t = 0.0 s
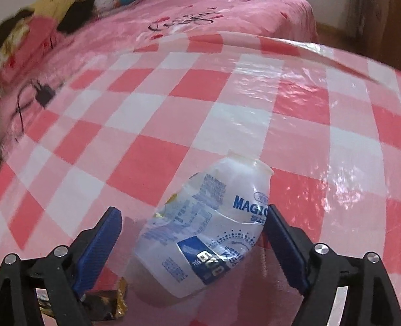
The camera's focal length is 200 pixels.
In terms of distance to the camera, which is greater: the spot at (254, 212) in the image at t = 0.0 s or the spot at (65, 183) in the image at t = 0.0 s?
It's the spot at (65, 183) in the image at t = 0.0 s.
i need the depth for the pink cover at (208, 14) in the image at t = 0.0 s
The camera is 66.1 cm from the pink cover at (208, 14) in the image at t = 0.0 s.
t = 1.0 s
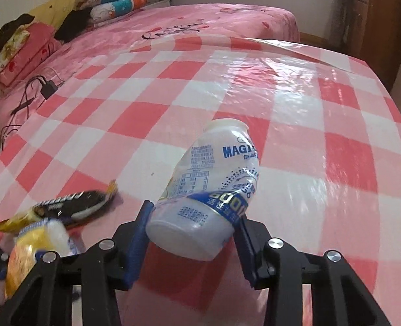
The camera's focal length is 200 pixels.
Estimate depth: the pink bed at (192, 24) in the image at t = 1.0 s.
I'd say 78.7 cm.
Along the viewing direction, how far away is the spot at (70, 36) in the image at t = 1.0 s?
It's 135.7 cm away.
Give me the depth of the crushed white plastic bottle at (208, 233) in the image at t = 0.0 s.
Roughly 9.4 cm.
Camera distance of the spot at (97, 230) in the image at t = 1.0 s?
About 13.6 cm from the camera.
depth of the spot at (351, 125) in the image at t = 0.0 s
14.5 cm or so.
